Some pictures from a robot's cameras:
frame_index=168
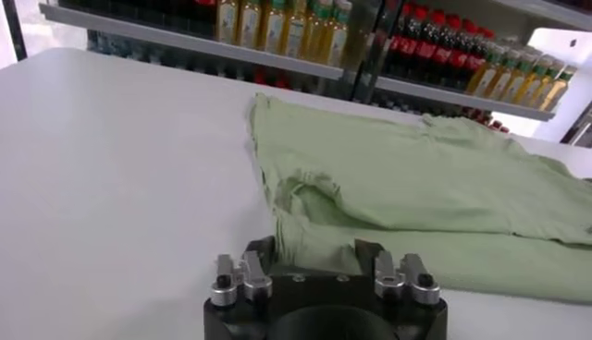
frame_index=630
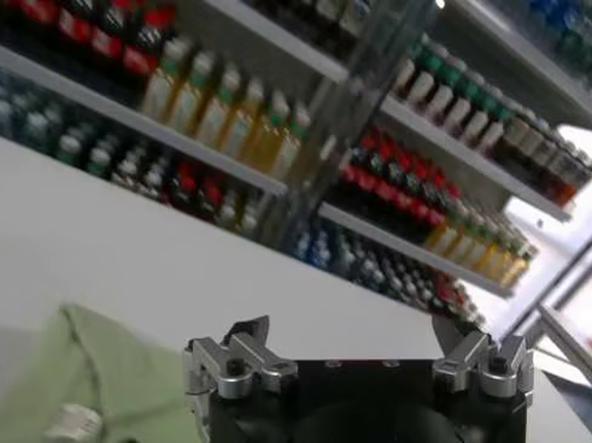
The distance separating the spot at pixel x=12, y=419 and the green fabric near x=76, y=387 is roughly 4.2 cm.
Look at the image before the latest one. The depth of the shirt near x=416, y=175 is 37.7 cm.
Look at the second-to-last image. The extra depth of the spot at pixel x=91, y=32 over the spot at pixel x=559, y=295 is 84.2 cm.
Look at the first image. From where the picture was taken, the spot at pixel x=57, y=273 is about 17.6 cm away.
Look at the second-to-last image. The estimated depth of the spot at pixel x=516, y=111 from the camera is 124.9 cm.
